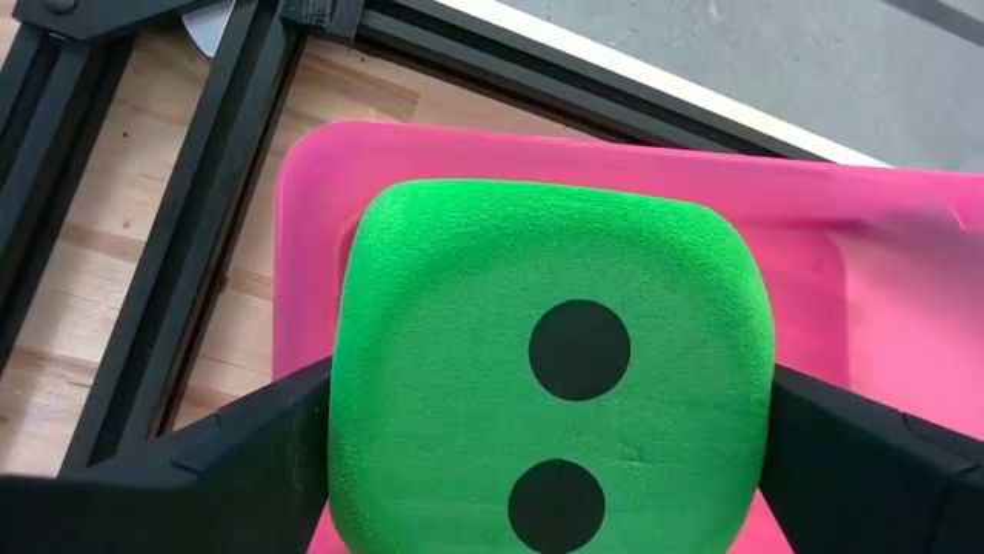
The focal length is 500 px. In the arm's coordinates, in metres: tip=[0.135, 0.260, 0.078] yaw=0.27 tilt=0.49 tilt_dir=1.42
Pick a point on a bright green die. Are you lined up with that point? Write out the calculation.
Bright green die: pixel (552, 407)
Where the gripper would land: (542, 368)
Gap right in the image ≈ -0.005 m (as if seen from straight overhead; perspective puts the point's pixel right of the landing spot)
Gap up in the image ≈ -0.005 m
Image right, in the arm's axes = (cos(yaw), sin(yaw)) = (cos(0.27), sin(0.27)) = (0.964, 0.267)
Image up, in the arm's axes = (-sin(yaw), cos(yaw)) = (-0.267, 0.964)
Move = gap right × image right + gap up × image up = -0.005 × (0.964, 0.267) + (-0.005) × (-0.267, 0.964) = (-0.003, -0.006) m
Target = tip + move = (0.135, 0.260) + (-0.003, -0.006) = (0.132, 0.254) m
Length of the move = √((-0.003)² + (-0.006)²) = 0.007 m
Lined up (within 0.02 m)? 0.007 < 0.02, so yes
